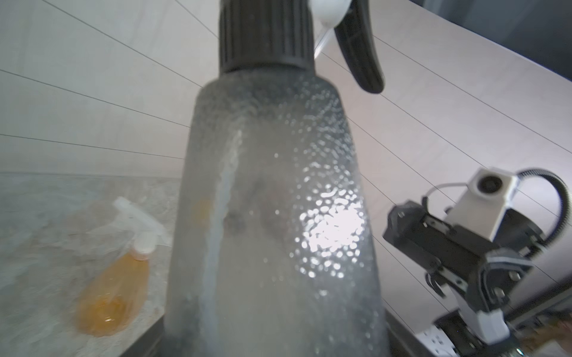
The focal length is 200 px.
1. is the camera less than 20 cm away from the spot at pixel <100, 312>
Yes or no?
no
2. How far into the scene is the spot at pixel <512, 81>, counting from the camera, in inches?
22.0 in
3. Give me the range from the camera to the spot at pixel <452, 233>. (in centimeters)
25.3 cm
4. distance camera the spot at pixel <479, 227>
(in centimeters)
24.5 cm
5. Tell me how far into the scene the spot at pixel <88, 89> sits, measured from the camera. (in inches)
16.8 in
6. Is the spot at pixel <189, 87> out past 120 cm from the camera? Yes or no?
no
